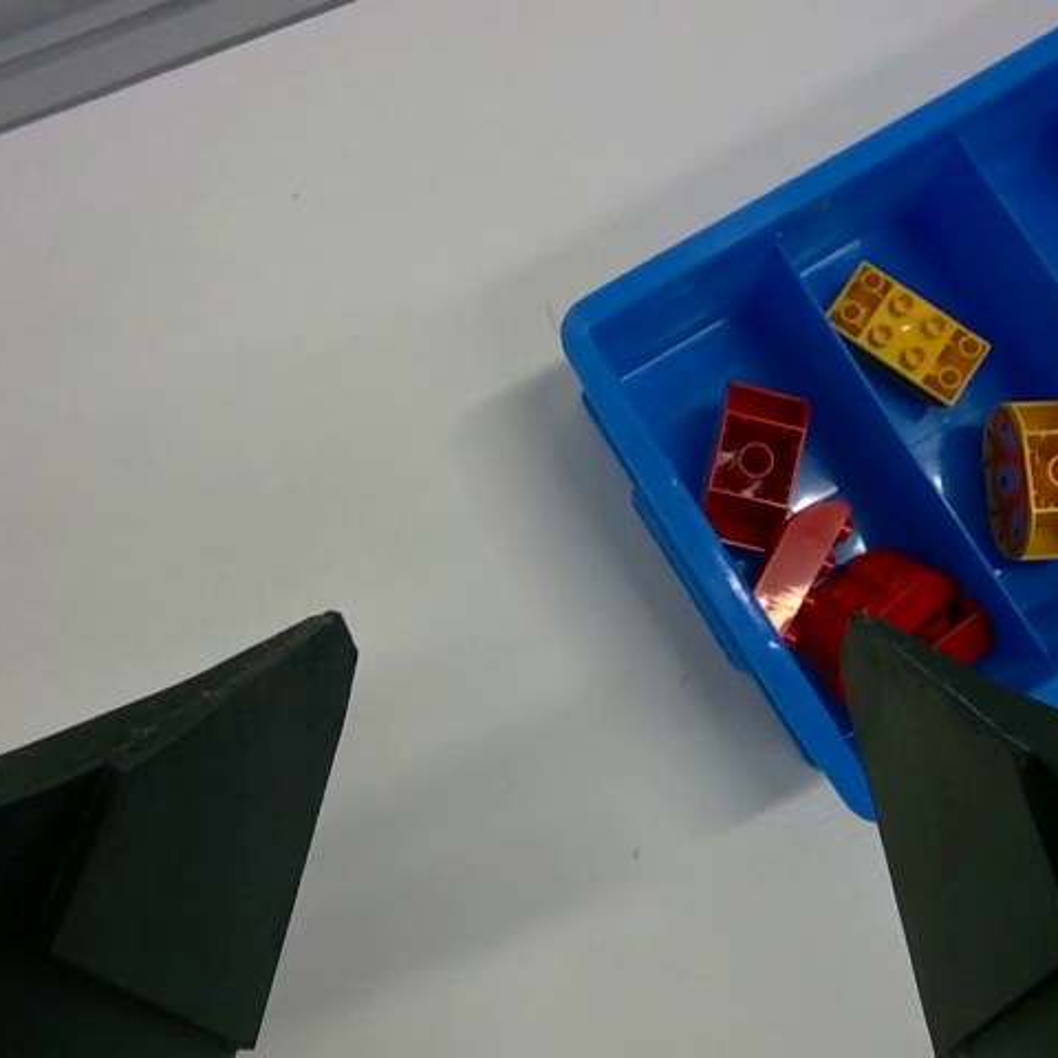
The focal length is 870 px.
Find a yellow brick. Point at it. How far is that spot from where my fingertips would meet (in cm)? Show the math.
Where the fingertips would meet: at (593, 637), depth ≈ 14.9 cm
Yellow brick: at (884, 320), depth ≈ 35.4 cm
Forward = object depth - fingertip depth = 35.4 - 14.9 = 20.5 cm
Right of the fingertips ≈ 11.1 cm
Down from the fingertips ≈ -10.5 cm
Total distance = √(forward² + right² + down²) = √(20.5² + 11.1² + (-10.5)²) = 25.6 cm
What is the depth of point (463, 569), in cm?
35.8
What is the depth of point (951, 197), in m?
0.341
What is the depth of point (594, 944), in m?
0.341
